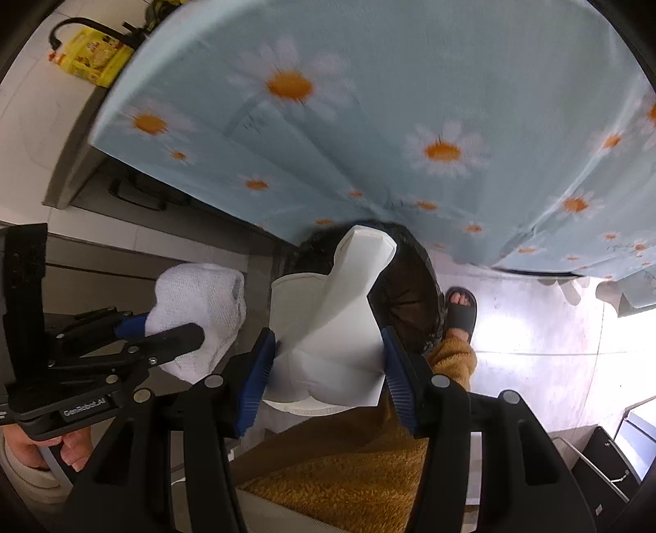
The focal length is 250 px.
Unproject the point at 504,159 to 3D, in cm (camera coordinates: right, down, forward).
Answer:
(11.4, -7.2, 11.8)

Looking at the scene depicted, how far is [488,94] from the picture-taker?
0.07 meters

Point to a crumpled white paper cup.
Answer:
[340,320]

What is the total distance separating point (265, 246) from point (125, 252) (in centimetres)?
61.0

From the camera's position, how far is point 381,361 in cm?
11.1

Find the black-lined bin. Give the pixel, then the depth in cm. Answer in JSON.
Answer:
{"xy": [410, 295], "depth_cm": 37.0}

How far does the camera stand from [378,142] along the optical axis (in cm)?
14.3

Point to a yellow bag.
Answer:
(90, 58)

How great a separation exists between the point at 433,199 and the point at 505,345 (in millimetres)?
801

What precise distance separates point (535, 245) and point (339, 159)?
0.27 m

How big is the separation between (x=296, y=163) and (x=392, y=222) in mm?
161

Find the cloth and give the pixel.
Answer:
(197,304)

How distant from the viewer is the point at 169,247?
29.01 inches

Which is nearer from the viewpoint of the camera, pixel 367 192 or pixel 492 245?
pixel 367 192

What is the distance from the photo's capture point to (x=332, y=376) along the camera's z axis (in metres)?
0.11

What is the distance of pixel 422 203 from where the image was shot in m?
0.23

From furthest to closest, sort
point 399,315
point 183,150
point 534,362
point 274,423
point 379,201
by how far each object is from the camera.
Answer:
point 274,423
point 534,362
point 399,315
point 379,201
point 183,150

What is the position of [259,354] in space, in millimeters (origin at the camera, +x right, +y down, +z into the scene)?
(-26, 33, 95)

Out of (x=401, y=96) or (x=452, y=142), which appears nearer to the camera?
(x=401, y=96)

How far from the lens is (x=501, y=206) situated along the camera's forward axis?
18.1 centimetres

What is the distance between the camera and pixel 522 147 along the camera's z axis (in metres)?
0.10
